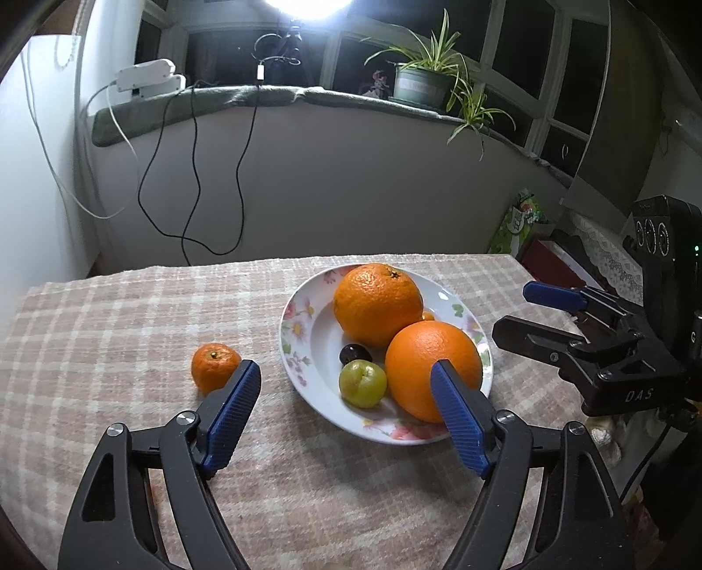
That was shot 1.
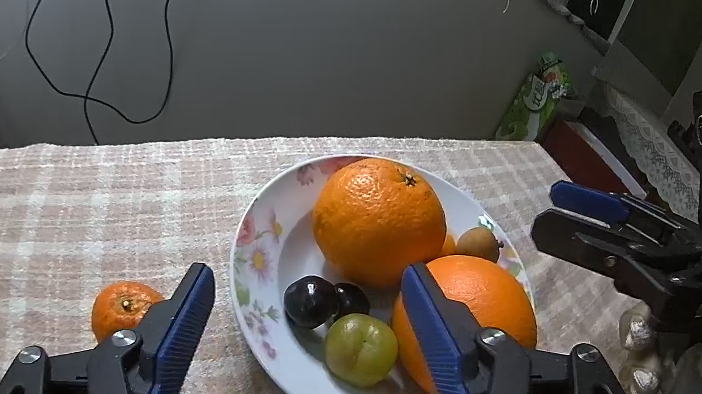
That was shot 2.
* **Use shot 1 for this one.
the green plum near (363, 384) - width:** 0.032m
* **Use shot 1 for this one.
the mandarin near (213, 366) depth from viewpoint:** 0.159m
